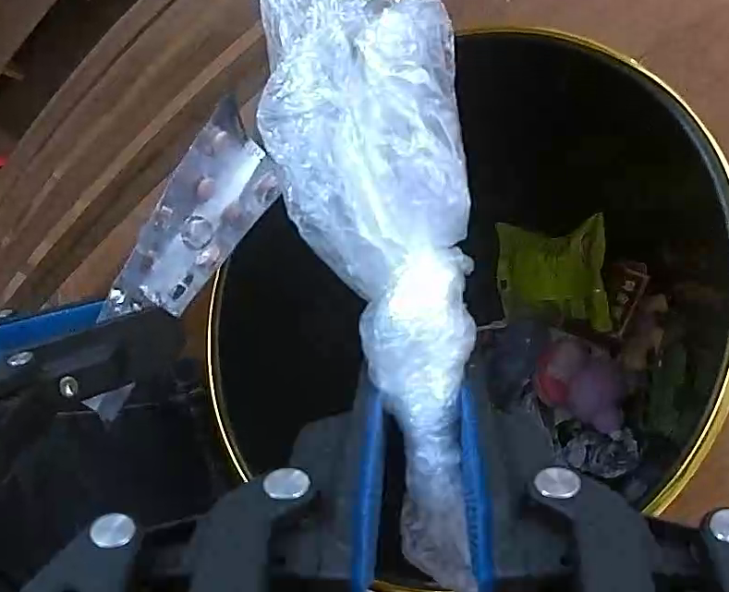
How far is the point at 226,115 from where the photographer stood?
0.184 metres

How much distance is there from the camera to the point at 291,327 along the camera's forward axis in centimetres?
32.7

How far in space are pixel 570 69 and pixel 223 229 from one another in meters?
0.163

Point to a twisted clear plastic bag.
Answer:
[368,150]

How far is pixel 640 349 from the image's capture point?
1.162 ft

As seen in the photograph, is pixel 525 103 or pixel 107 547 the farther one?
pixel 525 103

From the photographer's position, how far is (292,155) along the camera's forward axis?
129 mm

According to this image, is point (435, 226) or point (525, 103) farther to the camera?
point (525, 103)

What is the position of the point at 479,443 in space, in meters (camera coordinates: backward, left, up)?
(-0.093, -0.019, -0.025)

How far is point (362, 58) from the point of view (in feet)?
0.411

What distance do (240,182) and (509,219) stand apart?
236mm

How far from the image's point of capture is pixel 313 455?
93 mm

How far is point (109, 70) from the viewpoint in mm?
588

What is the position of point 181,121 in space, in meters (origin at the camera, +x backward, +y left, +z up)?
(-0.433, 0.152, 0.139)

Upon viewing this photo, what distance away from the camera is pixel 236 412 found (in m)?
0.266

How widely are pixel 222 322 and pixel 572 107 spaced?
20.5 centimetres

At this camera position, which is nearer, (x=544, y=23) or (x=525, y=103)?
(x=525, y=103)

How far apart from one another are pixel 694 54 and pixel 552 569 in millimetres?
535
